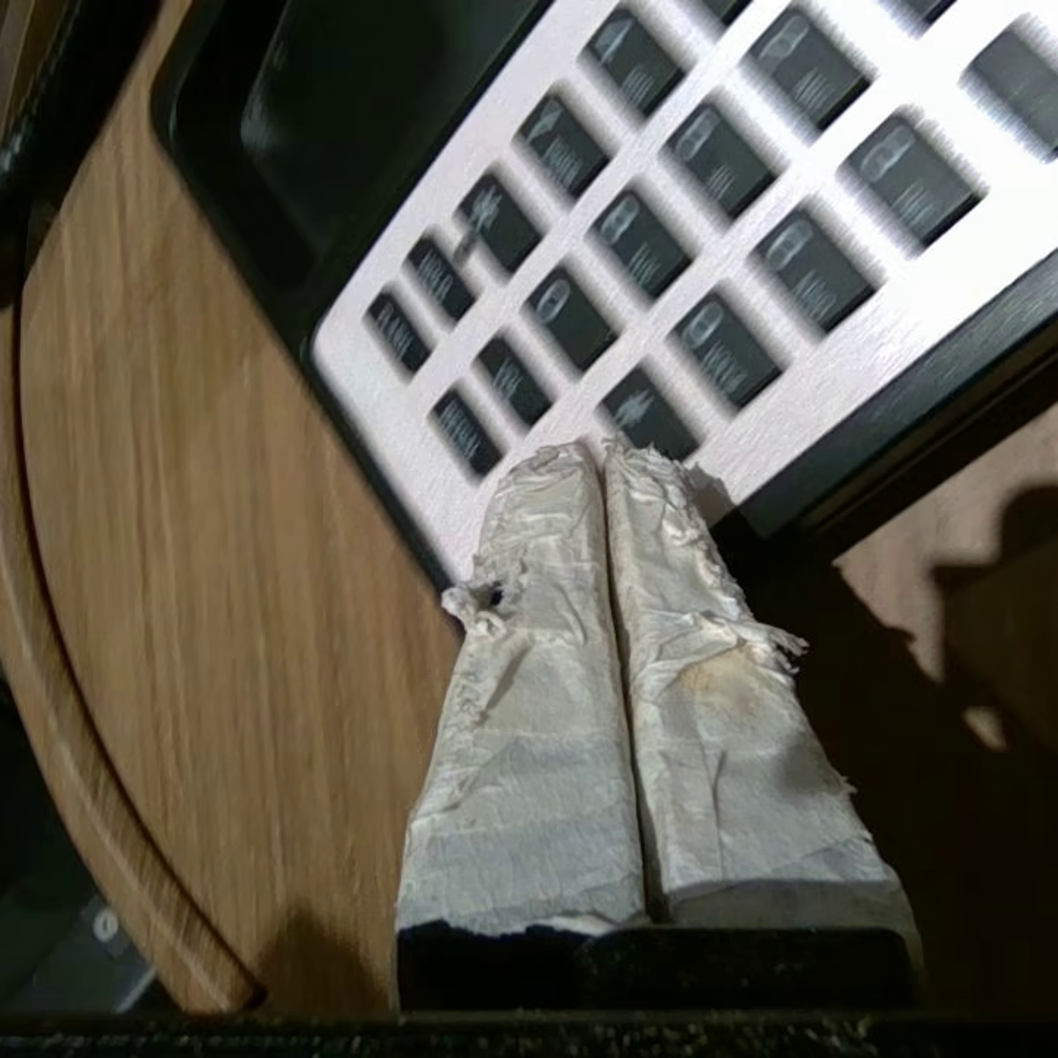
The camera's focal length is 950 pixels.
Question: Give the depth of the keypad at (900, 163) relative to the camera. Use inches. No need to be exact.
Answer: about 4 inches

